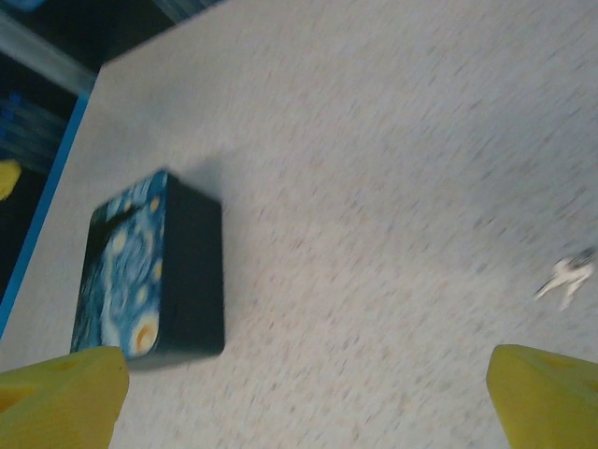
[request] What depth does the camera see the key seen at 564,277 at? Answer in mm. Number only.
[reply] 214
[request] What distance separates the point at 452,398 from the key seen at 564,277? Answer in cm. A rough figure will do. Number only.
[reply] 10
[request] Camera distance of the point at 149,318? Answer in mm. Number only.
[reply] 289
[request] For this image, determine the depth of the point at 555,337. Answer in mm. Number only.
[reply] 207
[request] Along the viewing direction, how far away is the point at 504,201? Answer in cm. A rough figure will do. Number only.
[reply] 25
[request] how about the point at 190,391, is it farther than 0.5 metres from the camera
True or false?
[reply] False.
